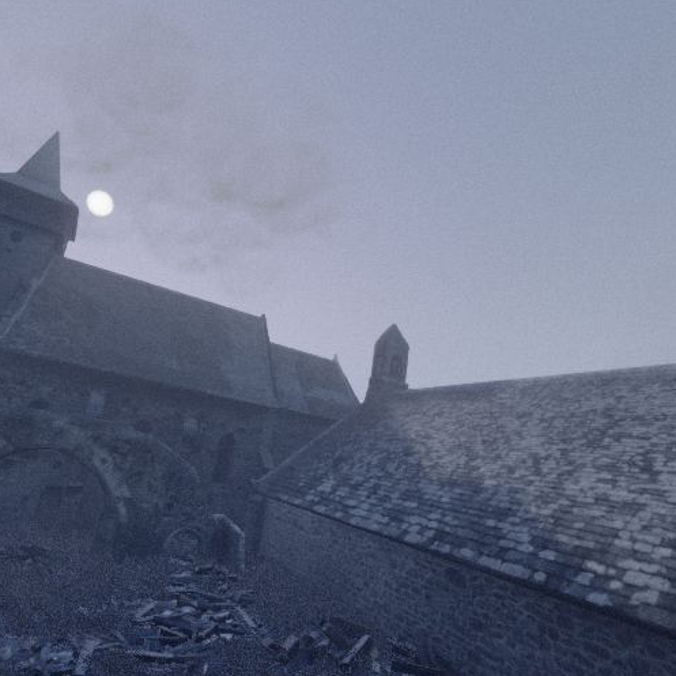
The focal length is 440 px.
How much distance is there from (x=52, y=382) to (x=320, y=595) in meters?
14.3

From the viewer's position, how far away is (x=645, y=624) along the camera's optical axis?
7.24m

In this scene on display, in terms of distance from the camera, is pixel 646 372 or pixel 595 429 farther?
pixel 646 372

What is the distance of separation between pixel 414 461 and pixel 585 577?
770 cm

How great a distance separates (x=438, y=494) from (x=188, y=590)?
8.19 meters

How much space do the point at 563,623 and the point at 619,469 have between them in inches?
162

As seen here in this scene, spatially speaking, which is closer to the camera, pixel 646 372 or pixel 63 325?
pixel 646 372

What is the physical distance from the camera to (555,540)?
9.62 meters

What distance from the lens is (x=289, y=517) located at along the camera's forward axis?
17832 millimetres

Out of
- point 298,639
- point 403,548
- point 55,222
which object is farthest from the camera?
point 55,222

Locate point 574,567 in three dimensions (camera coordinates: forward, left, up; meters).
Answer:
(8.77, -4.66, -4.59)

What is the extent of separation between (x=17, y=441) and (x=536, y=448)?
16.8 metres

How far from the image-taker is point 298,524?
17.1 m

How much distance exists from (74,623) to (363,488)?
31.4 feet

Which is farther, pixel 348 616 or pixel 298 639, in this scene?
pixel 348 616

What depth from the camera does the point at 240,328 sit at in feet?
88.6

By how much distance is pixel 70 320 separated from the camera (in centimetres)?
2031

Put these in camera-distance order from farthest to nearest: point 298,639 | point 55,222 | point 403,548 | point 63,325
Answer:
1. point 55,222
2. point 63,325
3. point 403,548
4. point 298,639

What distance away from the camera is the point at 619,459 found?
1117cm

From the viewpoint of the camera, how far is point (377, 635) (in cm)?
1177

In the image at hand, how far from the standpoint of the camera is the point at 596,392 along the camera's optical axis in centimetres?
1485

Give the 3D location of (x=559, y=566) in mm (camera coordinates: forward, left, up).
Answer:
(8950, -4464, -4661)

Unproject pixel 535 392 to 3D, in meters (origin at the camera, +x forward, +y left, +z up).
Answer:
(16.81, -7.35, -2.11)
